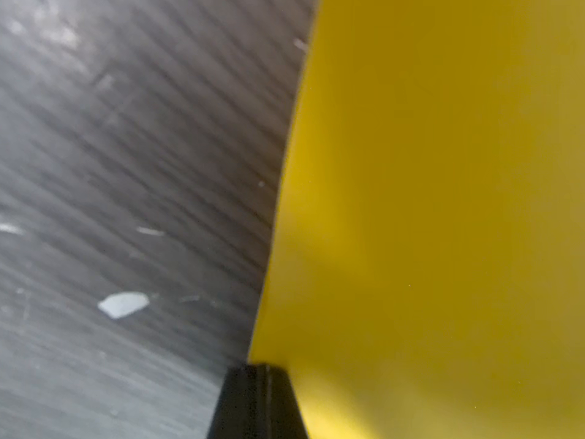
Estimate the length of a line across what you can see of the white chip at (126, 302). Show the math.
Physical size ≈ 1.0 cm
Edge pixels: (101, 310), (150, 296)
Size in pixels = √((150 - 101)² + (310 - 296)²) = 51 px
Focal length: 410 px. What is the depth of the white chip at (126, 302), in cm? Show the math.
Distance = focal length · physical size / size in pixels = 410 · 1.0 / 51 = 8.0 cm
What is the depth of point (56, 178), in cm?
6.4
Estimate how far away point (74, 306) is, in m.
0.079
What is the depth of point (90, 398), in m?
0.095
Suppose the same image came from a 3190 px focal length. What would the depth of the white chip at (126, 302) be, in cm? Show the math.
Distance = focal length · physical size / size in pixels = 3190 · 1.0 / 51 = 62.5 cm
